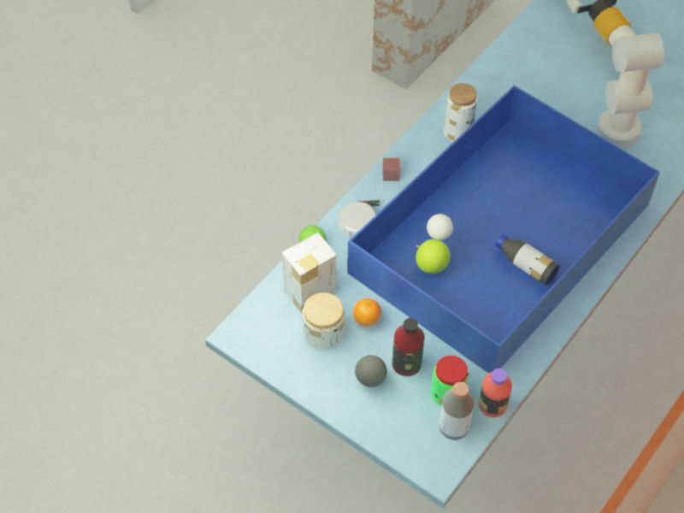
Q: How distant is the box located at <309, 270> from the bottle located at <495, 393> (meters)? Return JSON.
A: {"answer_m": 0.45}
Q: Give an estimate of the distance between the can located at <355, 217> and the jar located at <323, 321>. Answer in meters. Return JSON.
A: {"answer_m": 0.33}
Q: Along the viewing direction, how far away is the bottle located at <495, 393> (meters)? Return JSON.
A: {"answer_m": 2.44}
Q: Which is farther out, the box located at <309, 270> or the surface at <499, 442>? Return JSON.
A: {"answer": "surface at <499, 442>"}
Q: Quick one: depth of the surface at <452, 254> (meters)? Return JSON.
A: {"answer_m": 2.74}
Q: Camera-to-surface at <450, 182> range (meters)? Return JSON.
A: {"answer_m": 2.86}
Q: Distance, the surface at <586, 188> to the surface at <415, 445> (meters)? Return JSON.
A: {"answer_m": 0.78}
